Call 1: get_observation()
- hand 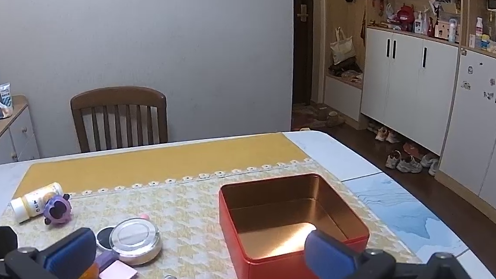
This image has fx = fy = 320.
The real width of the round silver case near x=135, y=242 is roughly 0.074 metres.
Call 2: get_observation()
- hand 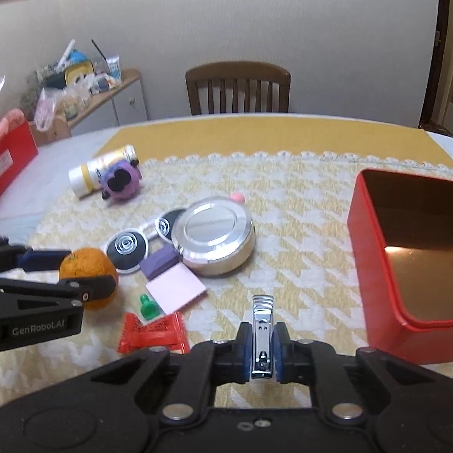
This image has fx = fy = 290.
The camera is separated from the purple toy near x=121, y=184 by 0.322 metres.
